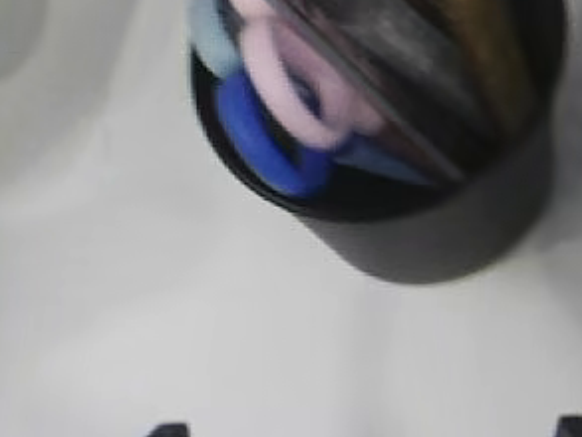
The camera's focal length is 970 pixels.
Depth of pixel x=22, y=66 from the viewer? A rough figure will do. Answer in a sentence.
=> The depth of pixel x=22, y=66 is 36 cm.
checking depth order, pixel x=418, y=106 or pixel x=245, y=205 nearer the camera? Answer in a sentence.
=> The nearer to the camera, of pixel x=418, y=106 and pixel x=245, y=205, is pixel x=418, y=106.
Can you tell me whether pixel x=505, y=102 or pixel x=90, y=195 is closer to the camera? Answer in a sentence.
=> Out of pixel x=505, y=102 and pixel x=90, y=195, closest to the camera is pixel x=505, y=102.
Please tell me the depth of pixel x=124, y=211 as seen from the camera. A rough figure will do. Answer in a sentence.
=> In this image, the depth of pixel x=124, y=211 is roughly 33 cm.
